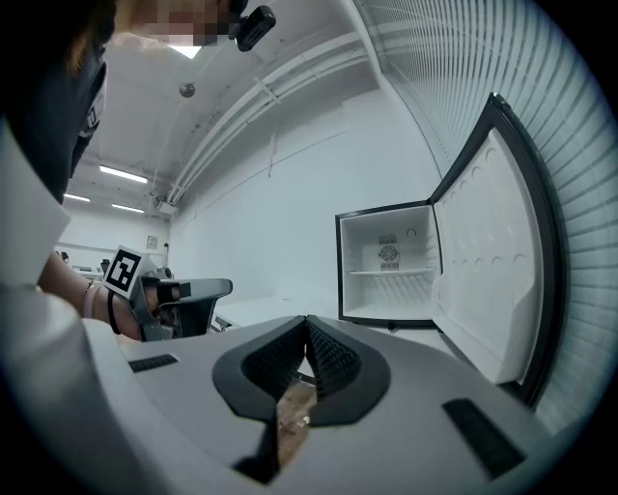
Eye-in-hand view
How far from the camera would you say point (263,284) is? ~1.39 m.
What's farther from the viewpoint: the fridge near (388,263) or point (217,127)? Point (217,127).
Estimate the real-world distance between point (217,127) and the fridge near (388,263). ~2.52 m.
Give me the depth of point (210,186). ~2.70 m.
